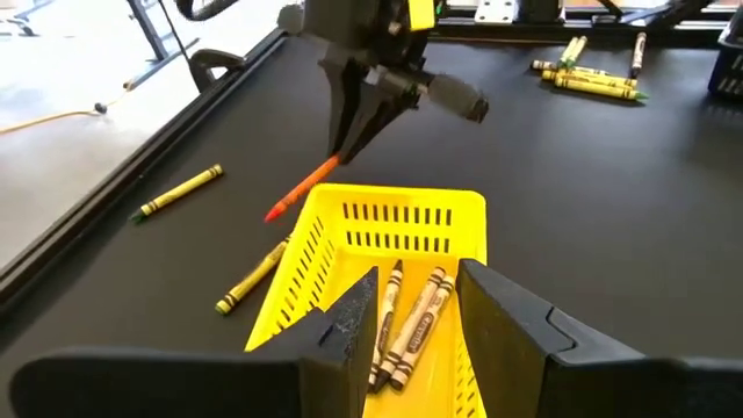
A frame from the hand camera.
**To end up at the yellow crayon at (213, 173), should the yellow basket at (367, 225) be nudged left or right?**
Left

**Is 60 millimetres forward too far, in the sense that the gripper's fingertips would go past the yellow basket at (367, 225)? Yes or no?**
No

